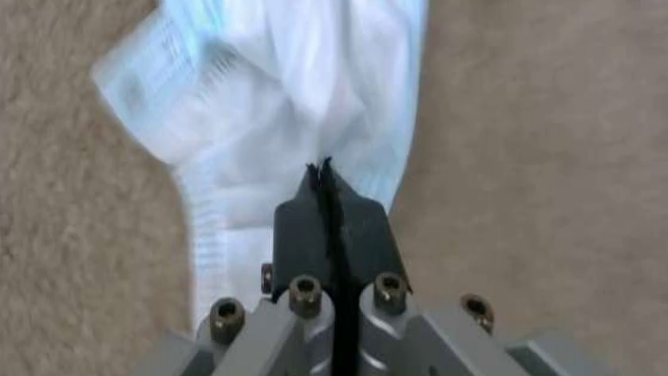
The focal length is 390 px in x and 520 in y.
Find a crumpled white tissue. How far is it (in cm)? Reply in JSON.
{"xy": [278, 65], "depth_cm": 13.8}
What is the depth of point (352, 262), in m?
0.10
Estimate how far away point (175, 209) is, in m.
0.13
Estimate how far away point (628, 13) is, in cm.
16.4
